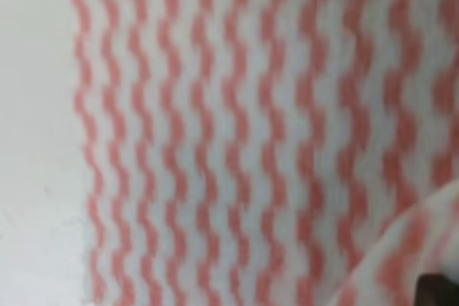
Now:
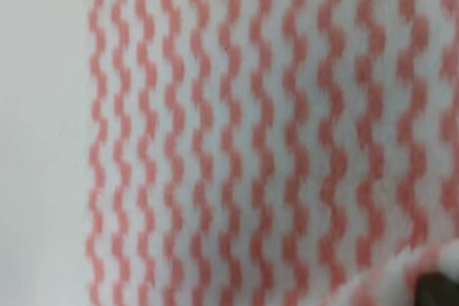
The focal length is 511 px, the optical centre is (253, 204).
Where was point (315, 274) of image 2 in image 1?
[335, 117]
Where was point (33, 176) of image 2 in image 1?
[14, 27]
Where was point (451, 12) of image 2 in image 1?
out of view
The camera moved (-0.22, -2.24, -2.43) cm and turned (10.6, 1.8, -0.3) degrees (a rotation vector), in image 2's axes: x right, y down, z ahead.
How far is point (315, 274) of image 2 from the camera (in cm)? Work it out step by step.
Match in image 1: (335, 117)
Lens distortion: small
With the camera's turn undone = (335, 117) rotated by (-10.6, -1.8, 0.3) degrees = (318, 213)
Disparity in y = 213 - 274 = -61 px
Pixels from centre = 213 - 204 = 9 px
Depth = (focal length * move down - pixels from centre * move ahead) / disparity = (511 * (-2.24) - 9 * (-2.43)) / (-61) = (-1144.64 - (-21.87)) / (-61) = -1122.77 / (-61) = 18.4 cm
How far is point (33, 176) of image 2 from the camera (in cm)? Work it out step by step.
Match in image 1: (14, 27)
Lens distortion: small
With the camera's turn undone = (14, 27) rotated by (-10.6, -1.8, 0.3) degrees = (6, 125)
Disparity in y = 125 - 176 = -51 px
Pixels from centre = 125 - 204 = -79 px
Depth = (focal length * move down - pixels from centre * move ahead) / disparity = (511 * (-2.24) - (-79) * (-2.43)) / (-51) = (-1144.64 - 191.97) / (-51) = -1336.61 / (-51) = 26.2 cm
